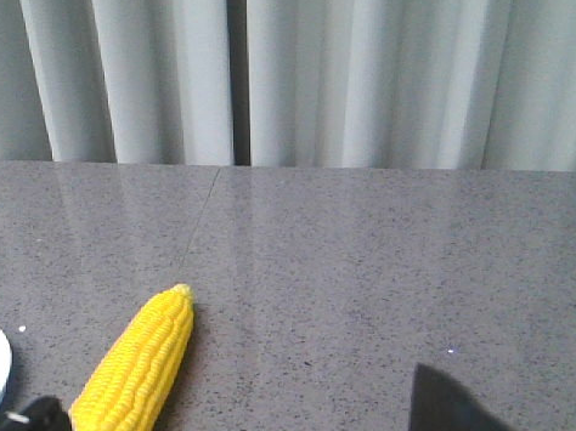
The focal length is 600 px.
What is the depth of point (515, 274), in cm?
53.0
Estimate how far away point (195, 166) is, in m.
0.76
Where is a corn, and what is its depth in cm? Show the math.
Pixel: (113, 413)
Edge pixels: (99, 363), (166, 396)
Apparent size = √((166 − 99)² + (396 − 363)²) = 75 px
Actual size ≈ 4.7 cm
Depth = focal length × actual size / apparent size = 600 × 4.7 / 75 = 37.6 cm
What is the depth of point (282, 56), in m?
0.69
